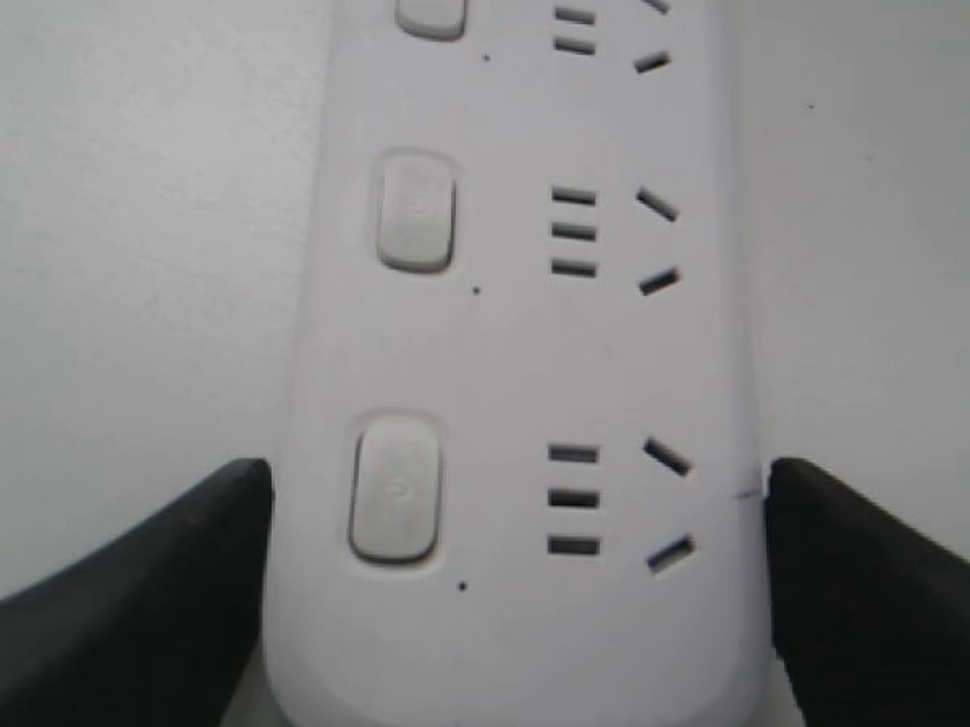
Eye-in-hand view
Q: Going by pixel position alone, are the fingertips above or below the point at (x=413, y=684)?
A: above
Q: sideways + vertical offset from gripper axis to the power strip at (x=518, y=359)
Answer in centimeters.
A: left: 0.1 cm, up: 2.8 cm
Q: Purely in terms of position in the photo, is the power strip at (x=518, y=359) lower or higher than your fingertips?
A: higher
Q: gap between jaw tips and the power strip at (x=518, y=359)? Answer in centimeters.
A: 2.9 cm
